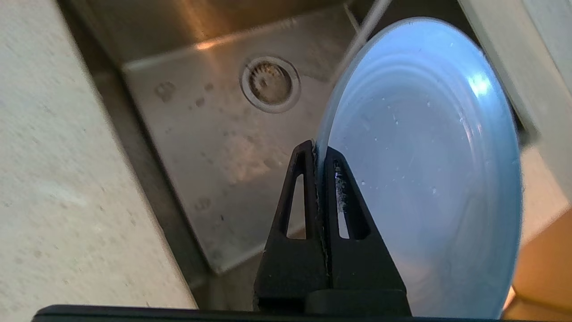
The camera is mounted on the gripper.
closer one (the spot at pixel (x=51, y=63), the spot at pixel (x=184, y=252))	The spot at pixel (x=51, y=63).
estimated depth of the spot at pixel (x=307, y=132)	55.1 centimeters.
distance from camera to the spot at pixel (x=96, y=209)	23.6 centimeters.
